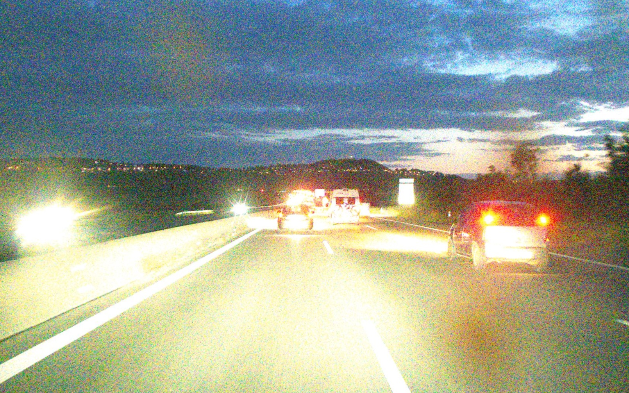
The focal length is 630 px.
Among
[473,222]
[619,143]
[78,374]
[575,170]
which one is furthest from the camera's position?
[575,170]

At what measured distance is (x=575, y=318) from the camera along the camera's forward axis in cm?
868

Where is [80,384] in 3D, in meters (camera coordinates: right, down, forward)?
(-2.00, 1.54, 5.39)

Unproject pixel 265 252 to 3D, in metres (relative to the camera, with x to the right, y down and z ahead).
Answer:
(-1.54, 1.70, 19.79)

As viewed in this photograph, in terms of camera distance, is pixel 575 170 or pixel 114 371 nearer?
pixel 114 371

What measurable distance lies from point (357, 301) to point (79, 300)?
4257 mm

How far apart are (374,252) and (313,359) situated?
1445 centimetres

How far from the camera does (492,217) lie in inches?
564

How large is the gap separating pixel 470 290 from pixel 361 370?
611 cm

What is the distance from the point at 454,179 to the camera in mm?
75522

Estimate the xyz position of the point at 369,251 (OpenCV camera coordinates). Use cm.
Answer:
(181, 173, 2067)

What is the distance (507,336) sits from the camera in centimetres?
746

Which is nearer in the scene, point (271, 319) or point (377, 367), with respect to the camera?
point (377, 367)

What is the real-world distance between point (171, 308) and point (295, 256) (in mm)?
9298

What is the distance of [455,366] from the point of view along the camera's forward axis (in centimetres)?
608

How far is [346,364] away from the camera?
6.13 m

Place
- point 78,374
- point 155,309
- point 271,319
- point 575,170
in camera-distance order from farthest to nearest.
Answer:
point 575,170, point 155,309, point 271,319, point 78,374

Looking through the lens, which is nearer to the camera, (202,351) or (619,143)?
(202,351)

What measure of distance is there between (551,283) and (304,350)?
7611 mm

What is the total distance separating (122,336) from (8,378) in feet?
6.13

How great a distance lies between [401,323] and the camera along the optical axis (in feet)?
27.1

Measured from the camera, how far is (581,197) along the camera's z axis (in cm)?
3892

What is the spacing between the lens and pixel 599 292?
37.1 feet
